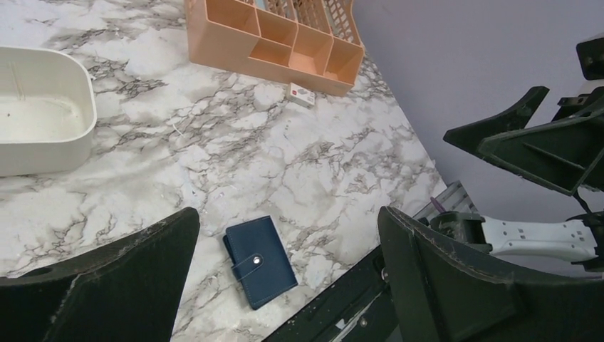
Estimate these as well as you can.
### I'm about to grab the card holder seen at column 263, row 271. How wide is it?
I'd put it at 3.0 in.

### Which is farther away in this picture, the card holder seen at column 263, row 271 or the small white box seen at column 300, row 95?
The small white box is deeper.

